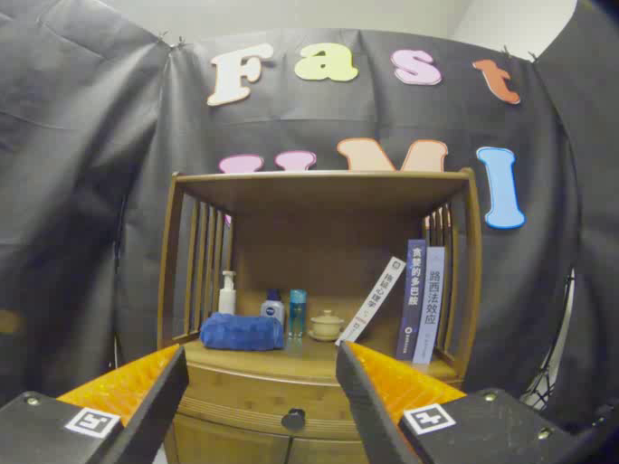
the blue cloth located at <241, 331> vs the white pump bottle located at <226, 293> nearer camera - The blue cloth.
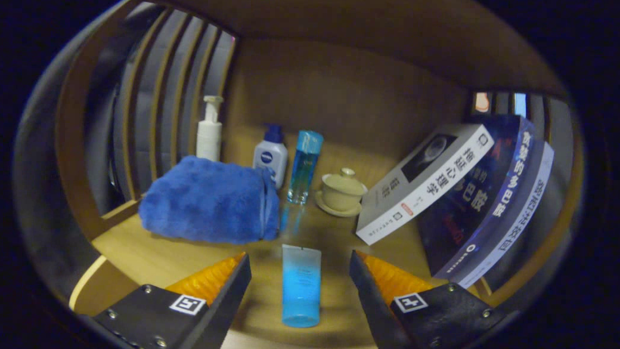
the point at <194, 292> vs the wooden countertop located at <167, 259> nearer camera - The point at <194, 292>.
